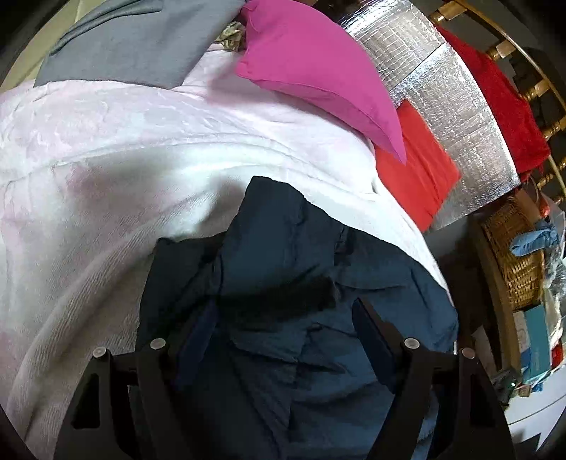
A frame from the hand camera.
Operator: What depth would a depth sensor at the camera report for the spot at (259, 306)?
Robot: 129 millimetres.
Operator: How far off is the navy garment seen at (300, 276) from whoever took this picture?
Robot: 148 millimetres or so.
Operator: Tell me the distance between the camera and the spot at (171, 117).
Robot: 205 millimetres from the camera.
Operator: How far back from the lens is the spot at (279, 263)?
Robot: Roughly 140 millimetres.
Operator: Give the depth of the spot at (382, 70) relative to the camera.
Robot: The camera is 563 millimetres from the spot at (382, 70).
